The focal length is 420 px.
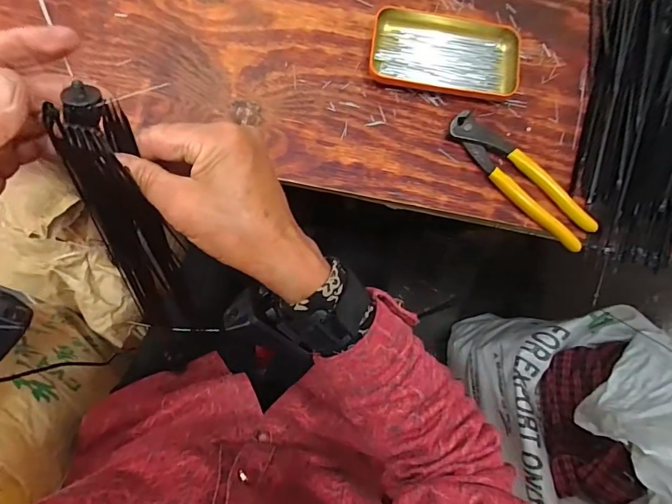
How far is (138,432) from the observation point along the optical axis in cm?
45.3

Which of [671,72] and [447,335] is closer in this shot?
[671,72]

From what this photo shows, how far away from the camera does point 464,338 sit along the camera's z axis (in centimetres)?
102.5

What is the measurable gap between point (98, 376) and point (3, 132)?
0.604 m

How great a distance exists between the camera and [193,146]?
0.240 m

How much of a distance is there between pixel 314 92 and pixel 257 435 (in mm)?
341

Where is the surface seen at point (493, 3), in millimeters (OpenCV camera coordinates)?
(168, -266, 459)

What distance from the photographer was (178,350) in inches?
19.16

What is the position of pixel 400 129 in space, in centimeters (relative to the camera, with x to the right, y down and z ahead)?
(6.3, -11.9, 41.6)

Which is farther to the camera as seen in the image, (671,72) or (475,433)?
(671,72)

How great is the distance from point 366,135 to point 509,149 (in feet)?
0.459

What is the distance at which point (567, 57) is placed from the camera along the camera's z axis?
1.501ft

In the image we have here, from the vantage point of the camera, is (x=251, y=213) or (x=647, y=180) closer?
(x=251, y=213)

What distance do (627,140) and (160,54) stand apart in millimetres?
460

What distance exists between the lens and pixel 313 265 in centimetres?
25.9

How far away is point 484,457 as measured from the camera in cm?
29.0

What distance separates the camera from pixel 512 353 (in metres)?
0.829

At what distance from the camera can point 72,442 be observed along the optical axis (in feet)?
1.664

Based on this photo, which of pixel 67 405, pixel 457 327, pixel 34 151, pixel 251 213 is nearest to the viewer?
pixel 251 213

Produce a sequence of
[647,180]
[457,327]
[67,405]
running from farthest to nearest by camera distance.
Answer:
1. [457,327]
2. [67,405]
3. [647,180]

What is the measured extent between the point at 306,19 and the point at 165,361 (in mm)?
405

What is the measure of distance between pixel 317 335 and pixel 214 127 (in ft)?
0.461

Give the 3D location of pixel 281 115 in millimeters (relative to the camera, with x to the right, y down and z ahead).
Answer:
(-52, -131, 407)
